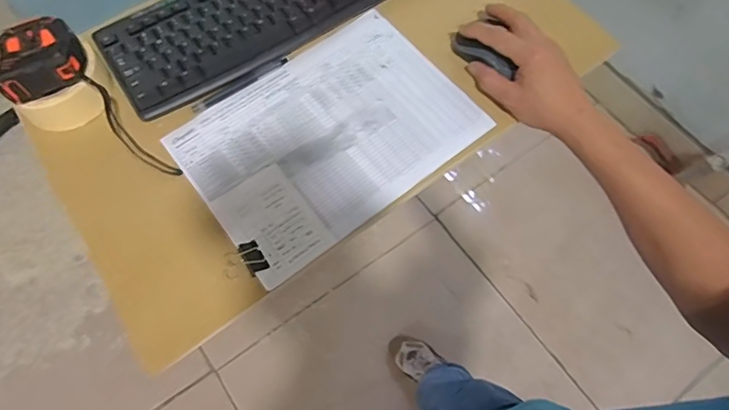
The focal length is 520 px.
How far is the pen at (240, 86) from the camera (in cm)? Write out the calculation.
Edges: (192, 111), (285, 58)
Real size across the view: about 11.6 cm
Apparent size = sqrt((285 - 192)^2 + (111 - 58)^2) = 107 px
Distance = focal length * real size / apparent size = 520 * 11.6 / 107 = 56.4 cm
